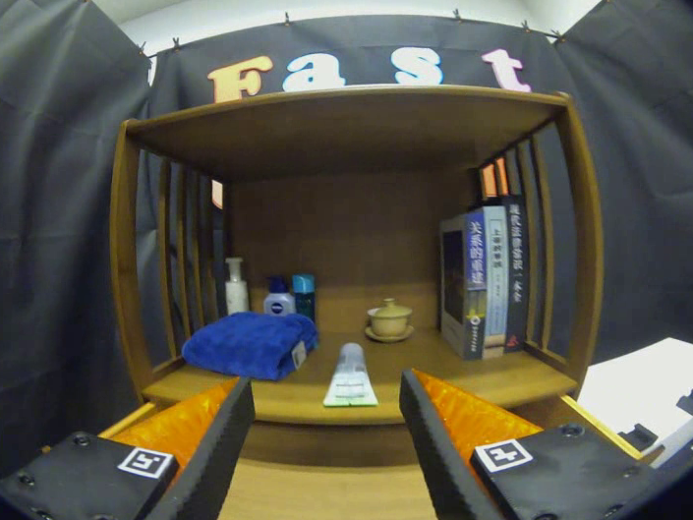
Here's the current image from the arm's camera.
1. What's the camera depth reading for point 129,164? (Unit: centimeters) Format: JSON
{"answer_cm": 32.8}
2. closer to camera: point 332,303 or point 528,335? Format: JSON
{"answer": "point 528,335"}
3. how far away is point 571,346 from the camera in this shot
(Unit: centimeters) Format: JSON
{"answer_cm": 32.3}
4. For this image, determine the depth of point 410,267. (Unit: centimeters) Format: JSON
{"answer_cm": 65.2}
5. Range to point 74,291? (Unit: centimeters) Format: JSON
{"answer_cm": 68.4}
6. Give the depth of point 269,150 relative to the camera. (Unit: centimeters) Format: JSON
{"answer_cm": 46.5}
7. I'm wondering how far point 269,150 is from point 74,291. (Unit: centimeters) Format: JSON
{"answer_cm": 76.7}
